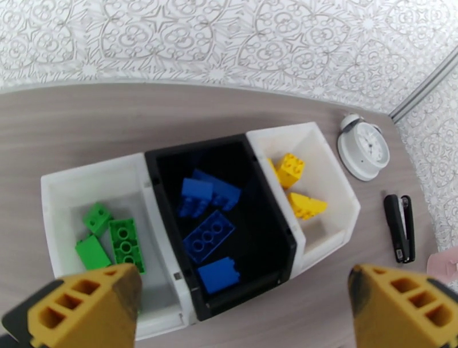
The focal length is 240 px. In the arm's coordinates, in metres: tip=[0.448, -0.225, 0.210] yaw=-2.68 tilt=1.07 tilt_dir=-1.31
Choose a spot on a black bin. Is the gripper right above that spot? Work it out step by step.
Black bin: pixel (269, 229)
Spot straight below the gripper: (194, 289)
Error right in the picture: about 0.085 m
Error up in the picture: about 0.072 m
Picture right, in the arm's axes = (cos(yaw), sin(yaw)) = (cos(-2.68), sin(-2.68)) = (-0.895, -0.445)
Picture up, in the arm's axes = (-sin(yaw), cos(yaw)) = (0.445, -0.895)
Move = error right * picture right + error up * picture up = 0.085 * (-0.895, -0.445) + 0.072 * (0.445, -0.895) = (-0.044, -0.102) m
New position = tip + move = (0.448, -0.225) + (-0.044, -0.102) = (0.404, -0.327) m
Length of the move = sqrt((-0.044)^2 + (-0.102)^2) = 0.111 m
Lined up (within 0.02 m)? 0.111 >= 0.02, so no
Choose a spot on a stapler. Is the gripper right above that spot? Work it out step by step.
Stapler: pixel (399, 226)
Spot straight below the gripper: (194, 289)
Error right in the picture: about 0.396 m
Error up in the picture: about 0.094 m
Picture right, in the arm's axes = (cos(yaw), sin(yaw)) = (cos(-2.68), sin(-2.68)) = (-0.895, -0.445)
Picture up, in the arm's axes = (-sin(yaw), cos(yaw)) = (0.445, -0.895)
Move = error right * picture right + error up * picture up = 0.396 * (-0.895, -0.445) + 0.094 * (0.445, -0.895) = (-0.313, -0.260) m
New position = tip + move = (0.448, -0.225) + (-0.313, -0.260) = (0.135, -0.485) m
Length of the move = sqrt((-0.313)^2 + (-0.260)^2) = 0.407 m
Lined up (within 0.02 m)? 0.407 >= 0.02, so no
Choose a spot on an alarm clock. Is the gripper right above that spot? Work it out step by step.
Alarm clock: pixel (364, 146)
Spot straight below the gripper: (194, 289)
Error right in the picture: about 0.309 m
Error up in the picture: about 0.250 m
Picture right, in the arm's axes = (cos(yaw), sin(yaw)) = (cos(-2.68), sin(-2.68)) = (-0.895, -0.445)
Picture up, in the arm's axes = (-sin(yaw), cos(yaw)) = (0.445, -0.895)
Move = error right * picture right + error up * picture up = 0.309 * (-0.895, -0.445) + 0.250 * (0.445, -0.895) = (-0.165, -0.361) m
New position = tip + move = (0.448, -0.225) + (-0.165, -0.361) = (0.283, -0.586) m
Length of the move = sqrt((-0.165)^2 + (-0.361)^2) = 0.397 m
Lined up (within 0.02 m)? 0.397 >= 0.02, so no
